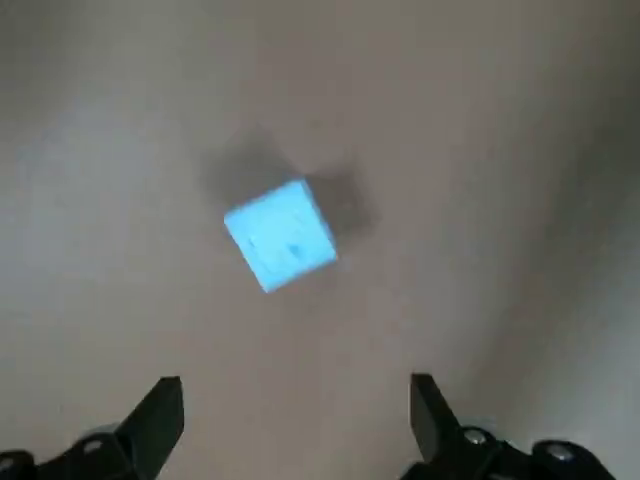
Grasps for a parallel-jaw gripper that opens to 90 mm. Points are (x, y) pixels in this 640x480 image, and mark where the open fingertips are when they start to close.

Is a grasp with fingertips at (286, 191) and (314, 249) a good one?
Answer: No

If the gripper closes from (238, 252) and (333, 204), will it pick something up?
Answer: Yes

